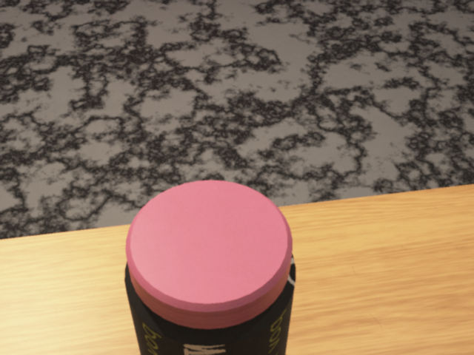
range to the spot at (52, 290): 0.325 metres
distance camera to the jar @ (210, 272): 0.202 metres
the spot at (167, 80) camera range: 1.494 metres
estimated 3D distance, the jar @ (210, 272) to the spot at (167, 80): 1.333 metres
